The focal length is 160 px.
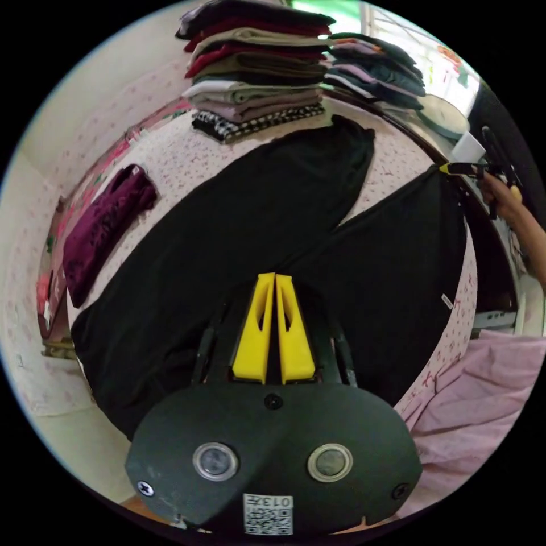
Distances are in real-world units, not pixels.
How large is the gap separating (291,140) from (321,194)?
209 millimetres

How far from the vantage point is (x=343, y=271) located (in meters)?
0.237

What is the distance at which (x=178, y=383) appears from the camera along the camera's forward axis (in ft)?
0.667

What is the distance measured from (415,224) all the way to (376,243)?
128mm

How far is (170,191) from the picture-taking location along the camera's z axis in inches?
12.76

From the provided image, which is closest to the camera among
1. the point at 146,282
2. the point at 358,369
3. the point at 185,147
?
the point at 358,369

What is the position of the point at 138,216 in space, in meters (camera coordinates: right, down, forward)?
(-0.358, -0.157, 0.309)

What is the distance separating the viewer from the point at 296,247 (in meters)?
0.252

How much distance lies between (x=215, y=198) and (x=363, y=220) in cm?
28.7

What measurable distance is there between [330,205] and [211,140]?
446 mm

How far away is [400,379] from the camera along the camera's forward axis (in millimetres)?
187

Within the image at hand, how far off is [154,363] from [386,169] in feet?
2.199

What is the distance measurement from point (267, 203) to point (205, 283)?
0.177m

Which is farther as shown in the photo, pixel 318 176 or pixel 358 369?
pixel 318 176

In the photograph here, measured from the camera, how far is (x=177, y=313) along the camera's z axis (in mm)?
232

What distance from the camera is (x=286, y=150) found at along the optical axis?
31.5 cm

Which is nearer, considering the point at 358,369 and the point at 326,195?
the point at 358,369

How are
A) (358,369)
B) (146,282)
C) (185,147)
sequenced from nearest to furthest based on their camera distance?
(358,369) → (146,282) → (185,147)

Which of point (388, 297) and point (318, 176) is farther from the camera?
point (318, 176)

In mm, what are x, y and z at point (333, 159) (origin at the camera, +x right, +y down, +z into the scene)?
(135, -278, 306)

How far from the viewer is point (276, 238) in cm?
25.7

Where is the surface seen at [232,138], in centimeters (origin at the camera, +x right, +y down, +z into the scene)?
(-12.5, -39.6, 34.7)

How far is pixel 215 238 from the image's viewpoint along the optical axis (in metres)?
0.263
